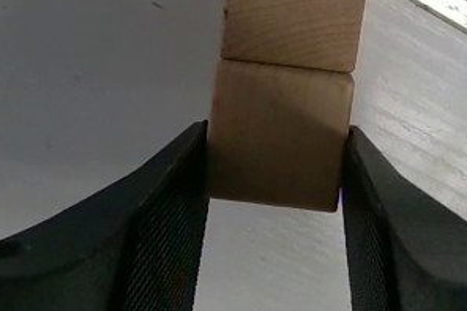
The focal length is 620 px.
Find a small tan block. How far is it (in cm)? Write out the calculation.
Position in the image: (278, 125)
Edges: (208, 127), (344, 143)
Size in the image = sqrt((344 - 208)^2 + (143 - 127)^2) = 137 px
Actual size: about 3.0 cm
Depth = focal length * actual size / size in the image = 620 * 3.0 / 137 = 13.6 cm
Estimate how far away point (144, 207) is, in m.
0.094
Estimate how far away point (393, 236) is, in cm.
8.3
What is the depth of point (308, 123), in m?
0.133
